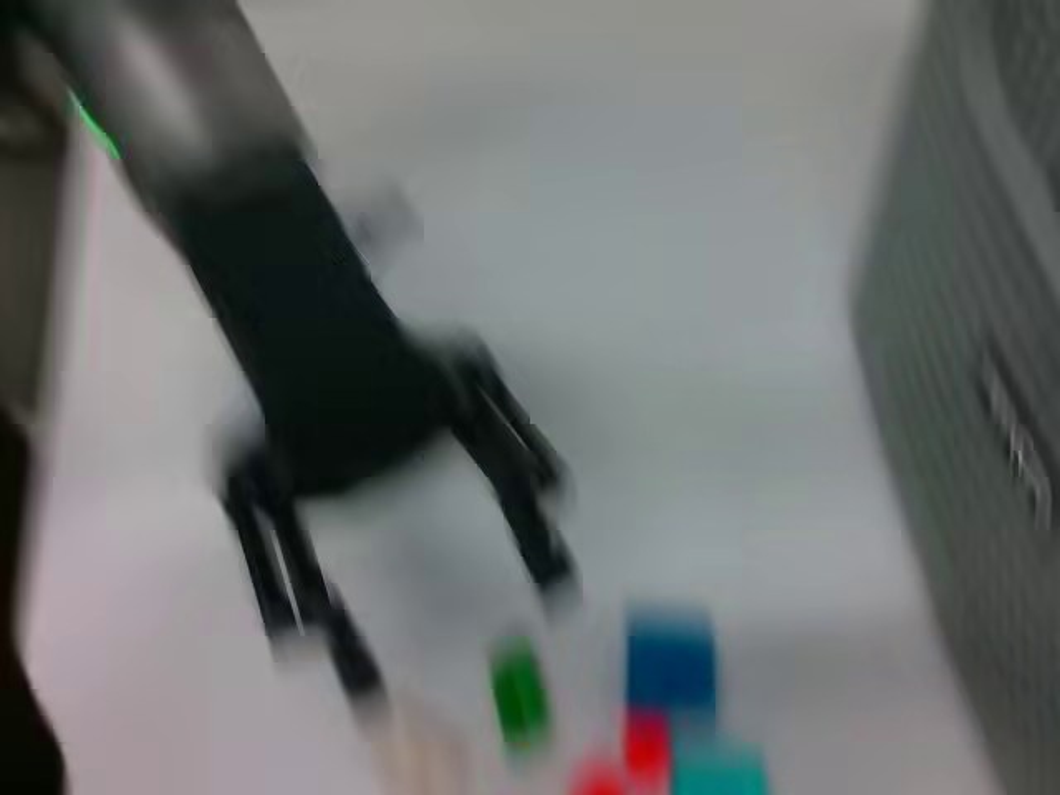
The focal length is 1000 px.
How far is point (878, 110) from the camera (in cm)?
49.2
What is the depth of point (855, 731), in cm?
34.3
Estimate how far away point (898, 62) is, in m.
0.511
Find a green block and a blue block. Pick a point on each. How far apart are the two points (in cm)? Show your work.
Green block: pixel (520, 696), depth ~ 32.4 cm
Blue block: pixel (671, 661), depth ~ 33.1 cm
Difference across the image ~ 5.0 cm
Depth difference = 33.1 - 32.4 = 0.7 cm
Distance = sqrt(difference across the image**2 + depth difference**2) = sqrt(5.0**2 + 0.7**2) = 5.0 cm
